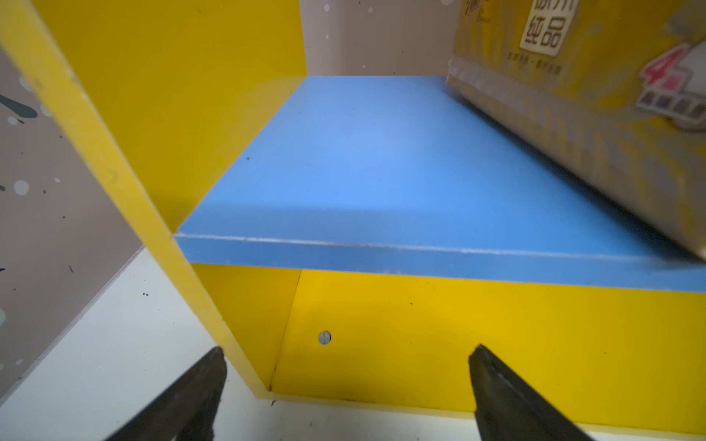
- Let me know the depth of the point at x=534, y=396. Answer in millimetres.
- The camera is 69 mm from the point at x=534, y=396.
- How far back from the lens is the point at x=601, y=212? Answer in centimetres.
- 8.0 cm, roughly.
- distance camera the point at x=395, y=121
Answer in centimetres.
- Around 14.4 cm.
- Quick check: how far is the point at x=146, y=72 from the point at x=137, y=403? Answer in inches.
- approx 8.1 in
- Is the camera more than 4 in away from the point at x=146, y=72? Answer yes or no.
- No.
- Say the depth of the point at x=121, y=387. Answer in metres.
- 0.175 m or so.
